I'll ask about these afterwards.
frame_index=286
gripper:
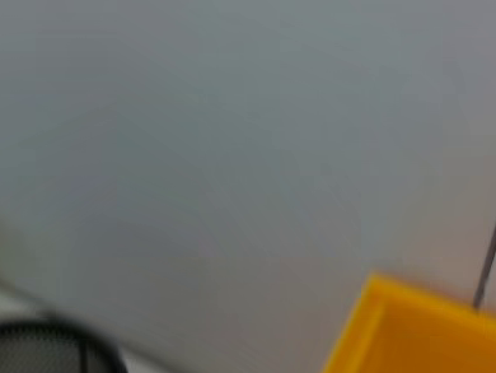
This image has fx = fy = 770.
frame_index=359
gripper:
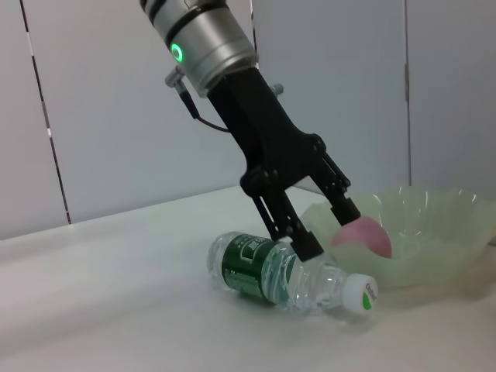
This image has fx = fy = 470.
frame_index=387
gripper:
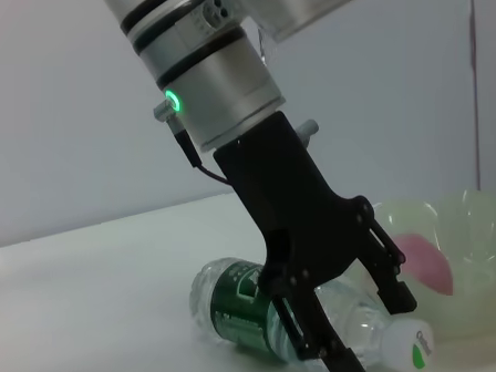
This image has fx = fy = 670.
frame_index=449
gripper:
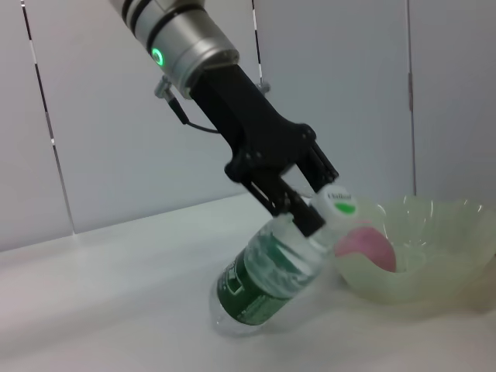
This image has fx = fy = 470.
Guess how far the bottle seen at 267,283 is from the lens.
~38.3 cm
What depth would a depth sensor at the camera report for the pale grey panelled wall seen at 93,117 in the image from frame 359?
~82.3 cm
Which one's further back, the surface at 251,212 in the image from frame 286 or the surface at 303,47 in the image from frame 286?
the surface at 251,212 in the image from frame 286
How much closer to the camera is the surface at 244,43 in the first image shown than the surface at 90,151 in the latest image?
52.5 cm
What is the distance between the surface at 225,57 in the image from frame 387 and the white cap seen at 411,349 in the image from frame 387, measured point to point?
~19.9 cm
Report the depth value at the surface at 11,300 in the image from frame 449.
~57.9 cm
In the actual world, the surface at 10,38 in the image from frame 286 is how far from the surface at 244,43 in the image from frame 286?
~12.9 cm
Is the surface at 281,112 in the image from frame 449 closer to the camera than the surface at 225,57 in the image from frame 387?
no
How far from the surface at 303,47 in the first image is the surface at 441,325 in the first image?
~12.0 cm
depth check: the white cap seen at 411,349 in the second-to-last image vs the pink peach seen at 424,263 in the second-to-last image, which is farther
the pink peach
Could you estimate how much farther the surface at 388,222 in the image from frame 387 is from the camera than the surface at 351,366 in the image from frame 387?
~22.7 cm
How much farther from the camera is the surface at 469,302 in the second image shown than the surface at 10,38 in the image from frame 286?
6.0 cm
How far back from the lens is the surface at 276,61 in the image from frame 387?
~92.9 cm
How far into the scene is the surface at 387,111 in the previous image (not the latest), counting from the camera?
~73.2 cm
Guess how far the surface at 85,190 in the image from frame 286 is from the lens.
~39.1 cm
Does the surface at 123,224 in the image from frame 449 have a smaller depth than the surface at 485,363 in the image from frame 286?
no
